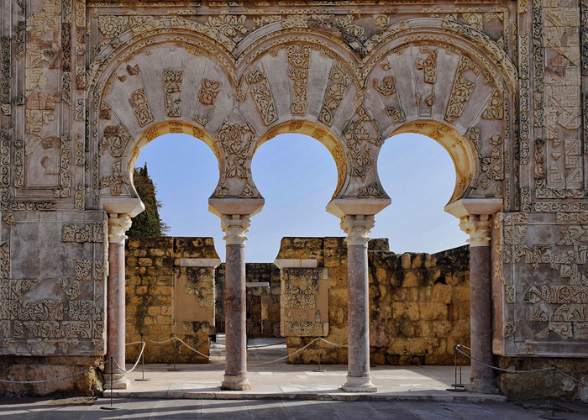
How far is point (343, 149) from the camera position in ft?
34.4

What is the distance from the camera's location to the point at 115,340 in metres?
10.3

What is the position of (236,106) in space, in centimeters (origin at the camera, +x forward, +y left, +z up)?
(1051, 87, 156)

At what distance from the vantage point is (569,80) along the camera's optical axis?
10.6 m

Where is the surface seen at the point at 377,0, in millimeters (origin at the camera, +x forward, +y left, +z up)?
(10648, -1274, 3195)

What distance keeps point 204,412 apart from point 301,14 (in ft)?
19.5

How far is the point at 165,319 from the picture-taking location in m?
13.9

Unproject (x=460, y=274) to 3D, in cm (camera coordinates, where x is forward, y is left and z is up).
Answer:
(1386, -331, -128)

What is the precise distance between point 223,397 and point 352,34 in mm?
5707

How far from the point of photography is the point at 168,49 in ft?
34.7

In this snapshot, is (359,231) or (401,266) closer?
(359,231)

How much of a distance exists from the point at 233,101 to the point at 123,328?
12.5ft

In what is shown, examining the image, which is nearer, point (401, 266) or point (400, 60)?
point (400, 60)

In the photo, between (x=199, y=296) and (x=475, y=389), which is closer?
(x=475, y=389)

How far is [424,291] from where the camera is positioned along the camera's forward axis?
45.2 ft

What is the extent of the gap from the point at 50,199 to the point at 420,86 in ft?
18.9

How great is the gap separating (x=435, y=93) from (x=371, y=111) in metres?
1.01

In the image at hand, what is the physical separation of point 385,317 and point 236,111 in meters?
5.54

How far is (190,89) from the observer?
1048cm

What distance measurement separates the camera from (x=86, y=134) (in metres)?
10.3

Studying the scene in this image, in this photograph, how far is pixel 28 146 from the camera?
10250 millimetres
